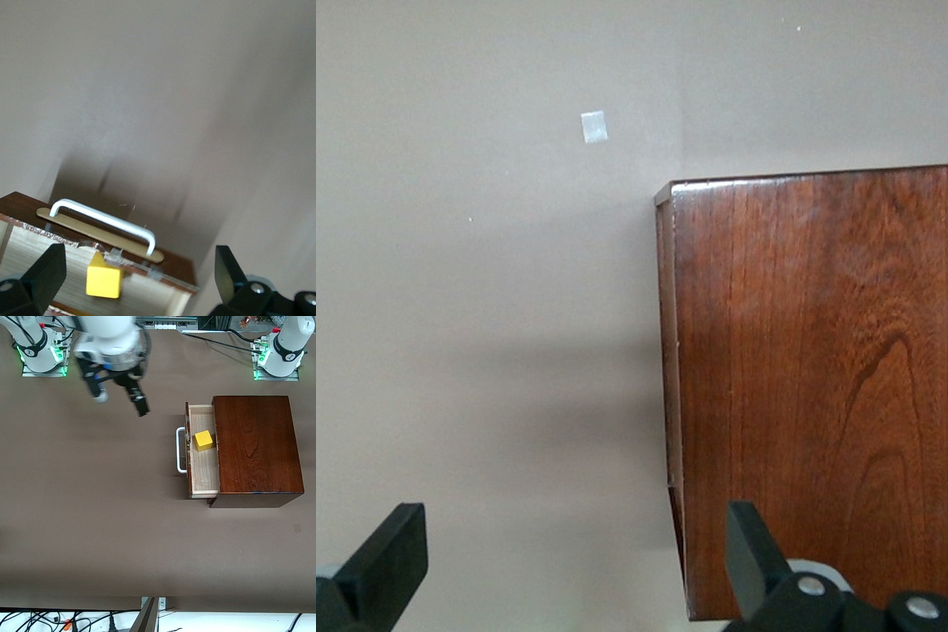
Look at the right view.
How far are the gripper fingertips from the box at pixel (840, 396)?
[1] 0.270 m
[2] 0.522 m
1
